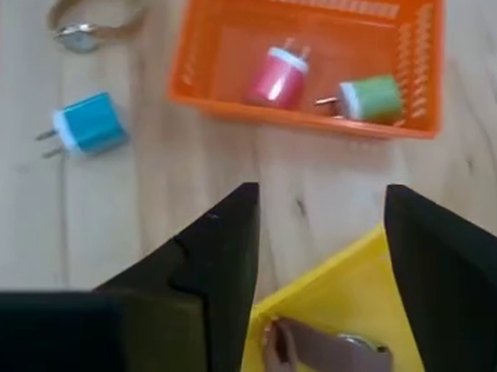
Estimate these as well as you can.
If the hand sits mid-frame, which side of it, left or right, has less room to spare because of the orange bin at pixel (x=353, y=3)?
Right
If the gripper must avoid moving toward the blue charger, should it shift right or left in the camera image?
Right
